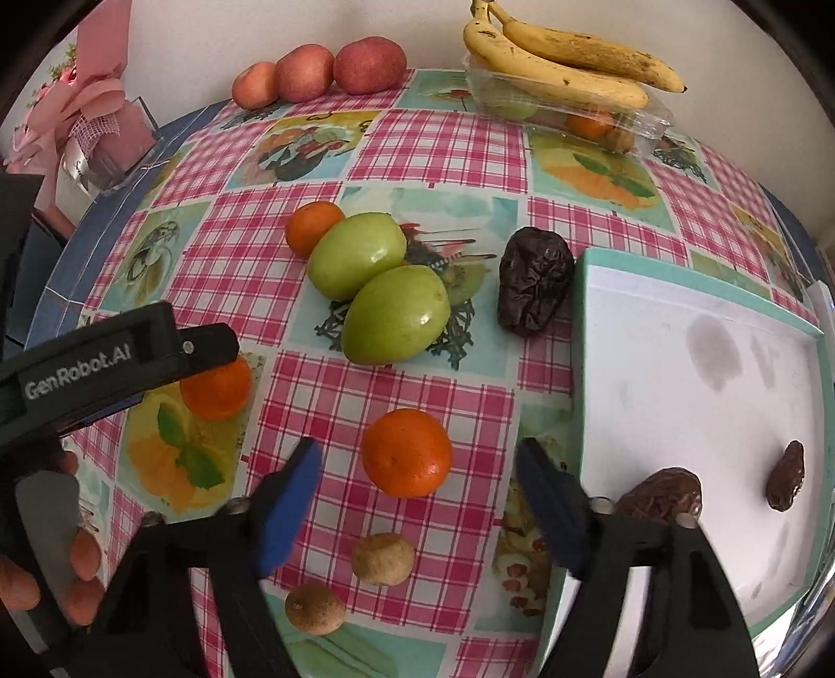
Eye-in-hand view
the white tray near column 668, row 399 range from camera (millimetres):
130
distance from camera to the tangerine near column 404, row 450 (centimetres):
11.2
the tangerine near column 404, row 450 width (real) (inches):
1.4
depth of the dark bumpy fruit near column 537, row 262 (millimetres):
133
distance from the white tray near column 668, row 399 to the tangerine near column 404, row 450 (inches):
5.5
